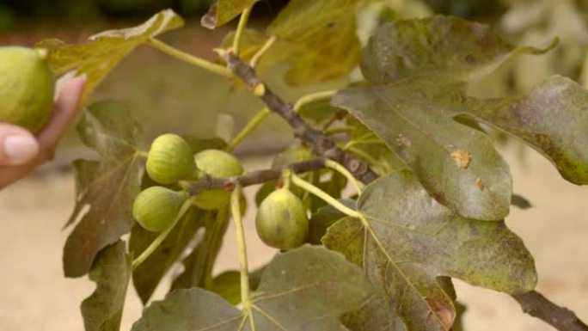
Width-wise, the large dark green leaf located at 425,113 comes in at 142 millimeters.
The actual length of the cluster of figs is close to 107 millimeters.
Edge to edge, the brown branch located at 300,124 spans 12 millimeters.
